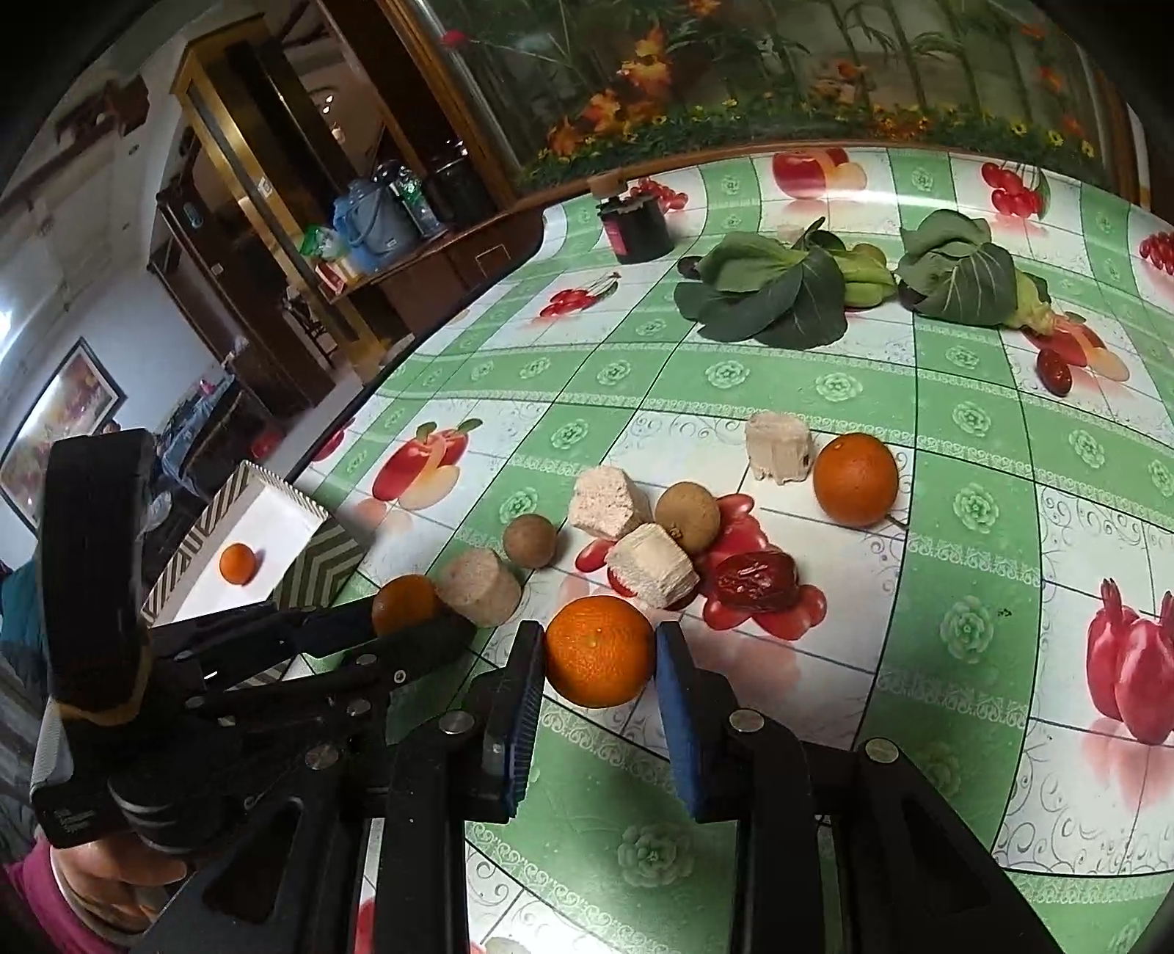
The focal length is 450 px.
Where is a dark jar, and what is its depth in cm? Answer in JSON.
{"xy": [635, 228], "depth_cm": 33.9}
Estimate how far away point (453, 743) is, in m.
0.072
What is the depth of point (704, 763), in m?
0.071
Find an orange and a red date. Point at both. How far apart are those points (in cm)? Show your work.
Orange: at (600, 650), depth ~ 11.0 cm
Red date: at (756, 580), depth ~ 12.9 cm
Gap in the image plane ~ 4.9 cm
Depth gap = 12.9 - 11.0 = 1.9 cm
Total distance = sqrt(gap in the image plane**2 + depth gap**2) = sqrt(4.9**2 + 1.9**2) = 5.3 cm
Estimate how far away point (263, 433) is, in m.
3.108
